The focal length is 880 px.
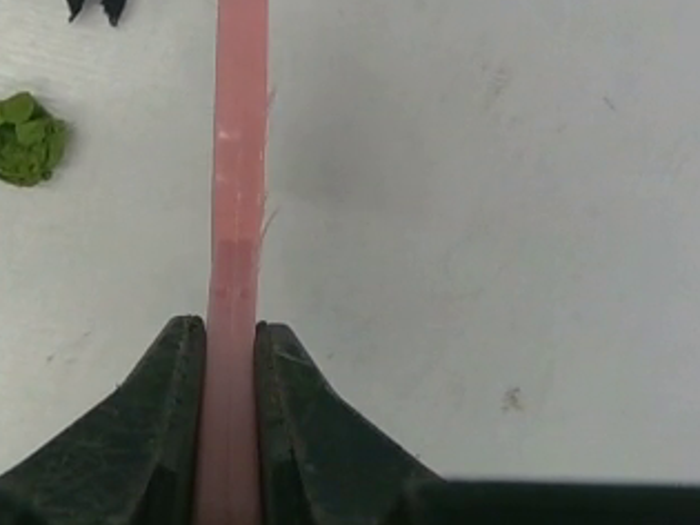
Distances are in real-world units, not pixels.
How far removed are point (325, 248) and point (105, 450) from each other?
11.52 inches

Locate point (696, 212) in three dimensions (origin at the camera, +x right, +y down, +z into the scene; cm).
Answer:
(15.8, -2.3, 42.3)

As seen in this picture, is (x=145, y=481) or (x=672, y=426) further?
(x=672, y=426)

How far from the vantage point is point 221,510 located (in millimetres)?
112

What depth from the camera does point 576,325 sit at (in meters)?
0.42

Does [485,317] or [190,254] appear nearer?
[190,254]

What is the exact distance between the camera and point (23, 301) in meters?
0.35

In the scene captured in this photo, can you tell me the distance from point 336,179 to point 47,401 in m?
0.15

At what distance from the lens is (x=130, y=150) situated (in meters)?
0.35

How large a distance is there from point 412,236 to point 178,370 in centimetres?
28.0

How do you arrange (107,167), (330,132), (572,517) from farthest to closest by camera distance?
(330,132)
(107,167)
(572,517)

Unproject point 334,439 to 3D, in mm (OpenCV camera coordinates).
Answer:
(-2, 18, 92)

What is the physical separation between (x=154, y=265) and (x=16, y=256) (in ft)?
0.18

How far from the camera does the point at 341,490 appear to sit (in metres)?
0.08

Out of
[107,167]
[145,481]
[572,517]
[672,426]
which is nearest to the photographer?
[572,517]

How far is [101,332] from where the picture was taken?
1.173 ft

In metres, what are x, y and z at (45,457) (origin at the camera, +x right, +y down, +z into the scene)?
(-0.030, 0.019, 0.084)

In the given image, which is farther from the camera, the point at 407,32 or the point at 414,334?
the point at 414,334

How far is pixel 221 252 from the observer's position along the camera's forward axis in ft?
0.48

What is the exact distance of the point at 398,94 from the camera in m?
0.37

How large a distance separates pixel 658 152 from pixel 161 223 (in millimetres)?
226

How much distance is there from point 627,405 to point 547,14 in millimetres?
186

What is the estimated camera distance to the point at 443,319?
0.40m
